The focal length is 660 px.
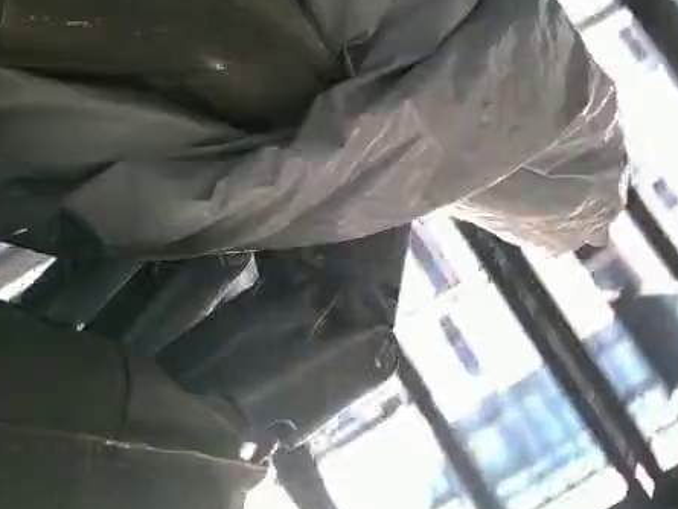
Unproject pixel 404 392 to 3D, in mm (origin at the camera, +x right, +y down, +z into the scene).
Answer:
(259, 543, 2650)

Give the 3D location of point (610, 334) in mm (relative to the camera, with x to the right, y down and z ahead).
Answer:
(1049, 307, 2568)

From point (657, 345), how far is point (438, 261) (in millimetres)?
892

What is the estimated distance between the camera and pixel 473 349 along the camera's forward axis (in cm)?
264.6

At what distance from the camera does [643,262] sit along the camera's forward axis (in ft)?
8.51

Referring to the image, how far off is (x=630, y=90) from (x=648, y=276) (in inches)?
30.55

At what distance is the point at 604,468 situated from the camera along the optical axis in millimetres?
2503

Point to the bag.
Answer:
(378, 73)

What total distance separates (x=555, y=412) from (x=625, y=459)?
290mm

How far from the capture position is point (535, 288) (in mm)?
2636

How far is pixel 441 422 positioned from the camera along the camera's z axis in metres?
2.61

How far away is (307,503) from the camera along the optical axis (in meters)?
2.62

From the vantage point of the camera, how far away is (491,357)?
103.56 inches

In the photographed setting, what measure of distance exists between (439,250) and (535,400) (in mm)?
690

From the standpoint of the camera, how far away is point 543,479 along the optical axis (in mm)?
2528
